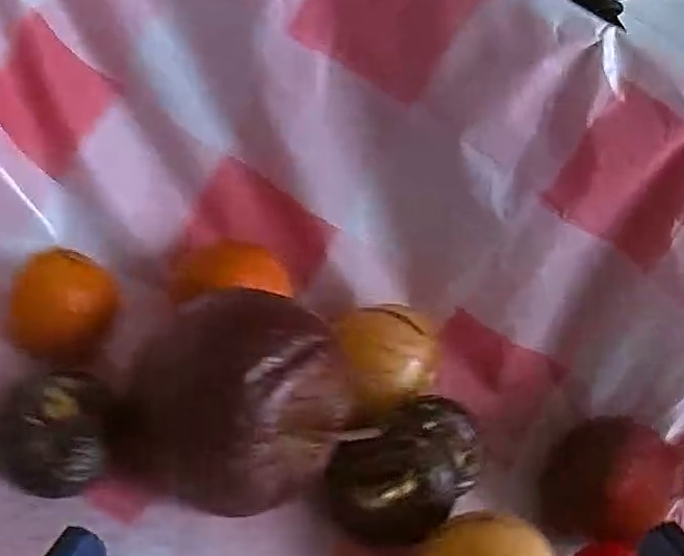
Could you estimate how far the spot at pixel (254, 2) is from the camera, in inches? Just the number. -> 9.0
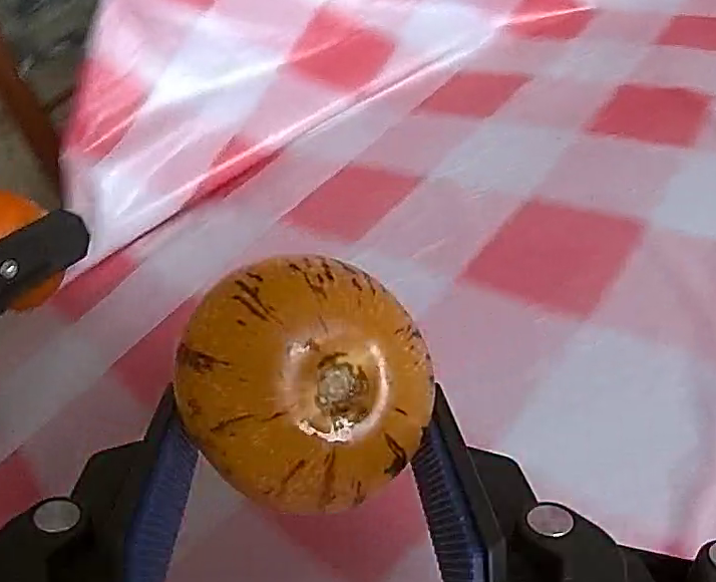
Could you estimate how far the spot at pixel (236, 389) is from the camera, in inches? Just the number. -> 3.8
